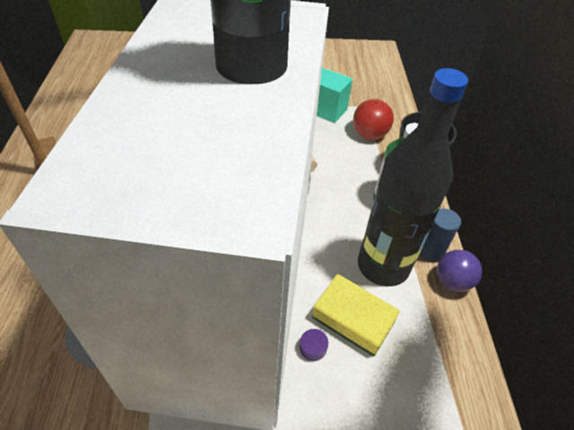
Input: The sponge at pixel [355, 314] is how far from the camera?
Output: 55.5 cm
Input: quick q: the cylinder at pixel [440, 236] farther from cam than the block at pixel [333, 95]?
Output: no
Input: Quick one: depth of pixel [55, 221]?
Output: 26.1 cm
